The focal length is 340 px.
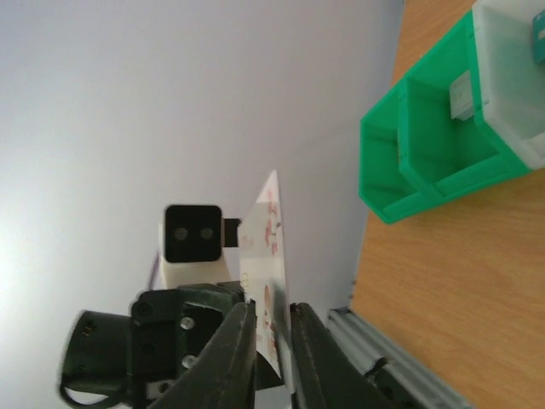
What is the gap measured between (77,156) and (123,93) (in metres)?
0.142

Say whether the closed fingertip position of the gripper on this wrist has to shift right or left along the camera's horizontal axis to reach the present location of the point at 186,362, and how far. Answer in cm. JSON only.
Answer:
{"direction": "left", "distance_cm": 4.8}

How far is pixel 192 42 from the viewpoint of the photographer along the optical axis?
634mm

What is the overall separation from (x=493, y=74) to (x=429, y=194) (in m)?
0.153

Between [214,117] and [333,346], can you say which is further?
[214,117]

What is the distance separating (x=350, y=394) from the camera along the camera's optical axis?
51 millimetres

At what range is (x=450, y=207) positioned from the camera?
17.20 inches

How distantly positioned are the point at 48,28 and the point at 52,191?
0.282 metres

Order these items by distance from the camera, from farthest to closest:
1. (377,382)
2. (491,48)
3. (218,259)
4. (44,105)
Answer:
1. (44,105)
2. (377,382)
3. (491,48)
4. (218,259)

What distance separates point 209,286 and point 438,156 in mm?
355

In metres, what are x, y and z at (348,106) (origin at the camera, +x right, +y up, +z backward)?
(0.165, 0.199, -0.702)

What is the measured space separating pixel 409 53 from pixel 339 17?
180 mm

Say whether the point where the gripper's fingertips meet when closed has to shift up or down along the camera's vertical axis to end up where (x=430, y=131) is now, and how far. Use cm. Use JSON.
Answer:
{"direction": "up", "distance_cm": 12.4}

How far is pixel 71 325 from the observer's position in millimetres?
629

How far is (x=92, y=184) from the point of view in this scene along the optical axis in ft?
2.008

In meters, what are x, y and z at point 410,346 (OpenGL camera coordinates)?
(0.197, -0.203, -0.467)

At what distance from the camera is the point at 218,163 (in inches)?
25.88

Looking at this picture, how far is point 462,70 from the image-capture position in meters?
0.415

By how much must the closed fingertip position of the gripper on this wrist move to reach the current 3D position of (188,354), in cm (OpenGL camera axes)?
(-4.8, -5.4, -9.7)

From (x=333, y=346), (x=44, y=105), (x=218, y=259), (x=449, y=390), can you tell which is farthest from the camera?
(x=44, y=105)

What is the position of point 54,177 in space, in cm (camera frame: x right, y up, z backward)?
(-38.9, 4.4, -59.7)

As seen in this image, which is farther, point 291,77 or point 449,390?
point 291,77

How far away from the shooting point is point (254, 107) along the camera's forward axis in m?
0.665

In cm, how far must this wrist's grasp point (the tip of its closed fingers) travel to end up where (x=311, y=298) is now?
64.9

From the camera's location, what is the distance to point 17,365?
24.50 inches

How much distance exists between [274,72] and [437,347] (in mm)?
548

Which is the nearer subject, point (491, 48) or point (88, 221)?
point (491, 48)
